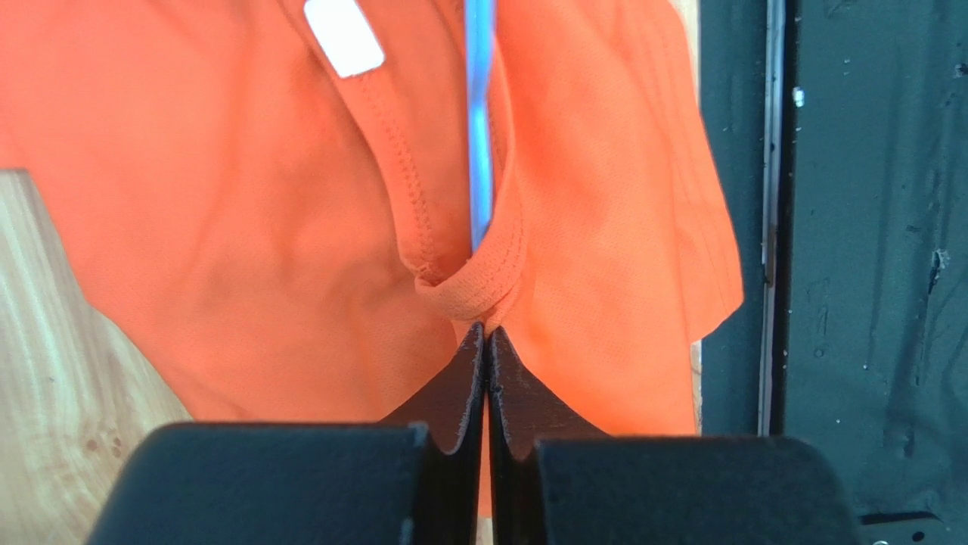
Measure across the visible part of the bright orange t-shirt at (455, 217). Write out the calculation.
Actual size ≈ 25.8 cm
Endpoints: (52, 217), (727, 217)
Size in pixels = 727 - 52 = 675 px
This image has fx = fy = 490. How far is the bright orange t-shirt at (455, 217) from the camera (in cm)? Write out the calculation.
Distance from the camera = focal length * actual size / size in pixels = 490 * 25.8 / 675 = 18.7 cm
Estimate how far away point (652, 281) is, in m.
0.177
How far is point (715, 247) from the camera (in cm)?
20.6
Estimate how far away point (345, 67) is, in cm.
16.3
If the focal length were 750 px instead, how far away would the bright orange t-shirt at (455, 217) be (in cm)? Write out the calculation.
Distance from the camera = focal length * actual size / size in pixels = 750 * 25.8 / 675 = 28.7 cm
